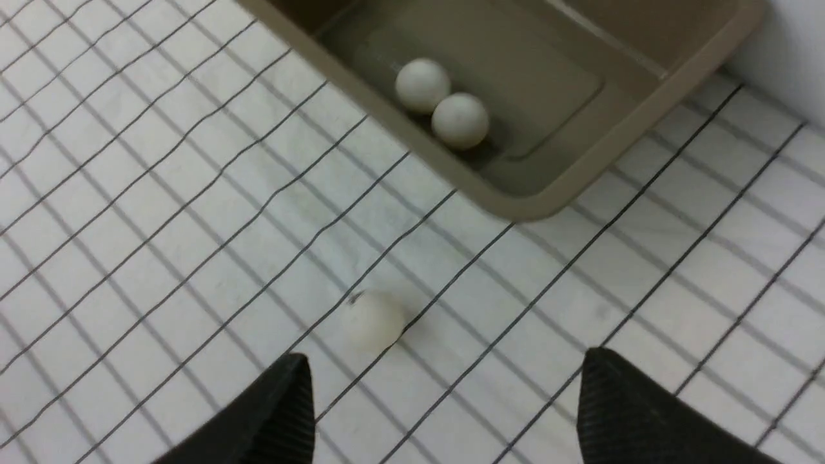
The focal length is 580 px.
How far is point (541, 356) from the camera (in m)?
0.37
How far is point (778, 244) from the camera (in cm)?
37.3
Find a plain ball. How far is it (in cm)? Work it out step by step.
Location: (422, 81)
Endpoints: (402, 104), (441, 65)
Size in the image = √((441 − 402)² + (104 − 65)²) = 55 px
Real size ≈ 3.9 cm
Distance from the camera = focal length × real size ÷ size in the image = 580 × 3.9 ÷ 55 = 41.1 cm
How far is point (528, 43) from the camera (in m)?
0.46
